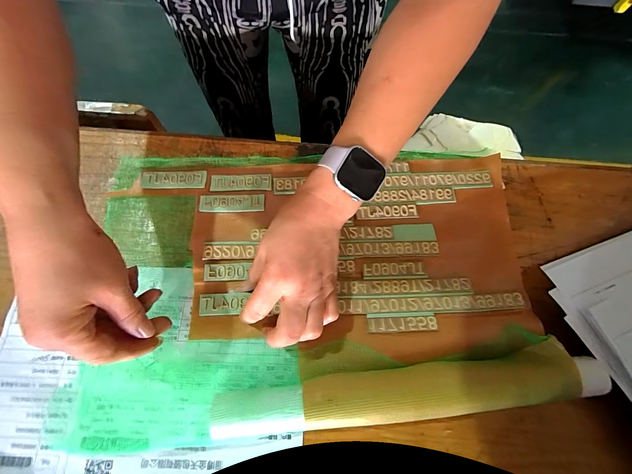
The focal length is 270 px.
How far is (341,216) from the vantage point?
24.0 cm

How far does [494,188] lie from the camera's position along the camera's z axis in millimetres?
318

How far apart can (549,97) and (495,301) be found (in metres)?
1.728

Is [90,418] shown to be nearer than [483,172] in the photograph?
Yes

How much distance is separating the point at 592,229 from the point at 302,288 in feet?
1.096

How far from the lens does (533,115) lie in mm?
1397

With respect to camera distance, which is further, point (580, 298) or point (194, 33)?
point (194, 33)

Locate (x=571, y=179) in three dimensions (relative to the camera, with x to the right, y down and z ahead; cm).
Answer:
(30.6, -6.9, 32.4)

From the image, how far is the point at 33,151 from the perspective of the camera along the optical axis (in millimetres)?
174

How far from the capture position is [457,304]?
0.273 m

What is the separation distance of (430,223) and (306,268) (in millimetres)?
167

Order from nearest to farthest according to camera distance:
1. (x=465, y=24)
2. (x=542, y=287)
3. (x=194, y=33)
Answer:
1. (x=465, y=24)
2. (x=542, y=287)
3. (x=194, y=33)

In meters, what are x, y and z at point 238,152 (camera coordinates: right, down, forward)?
(-0.096, -0.105, 0.334)

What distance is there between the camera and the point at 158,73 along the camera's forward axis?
1.573 meters

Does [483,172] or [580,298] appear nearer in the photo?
[580,298]

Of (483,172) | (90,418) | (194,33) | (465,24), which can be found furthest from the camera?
(194,33)

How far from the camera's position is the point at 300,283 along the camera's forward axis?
0.221 metres

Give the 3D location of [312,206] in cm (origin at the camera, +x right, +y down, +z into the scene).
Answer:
(-0.3, -2.5, 22.8)

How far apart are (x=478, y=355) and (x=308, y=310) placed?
16.4 cm

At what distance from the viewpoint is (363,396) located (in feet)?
0.745

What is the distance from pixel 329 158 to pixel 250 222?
0.404 feet

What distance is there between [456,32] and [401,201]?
156mm

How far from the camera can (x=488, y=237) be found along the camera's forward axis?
11.79 inches
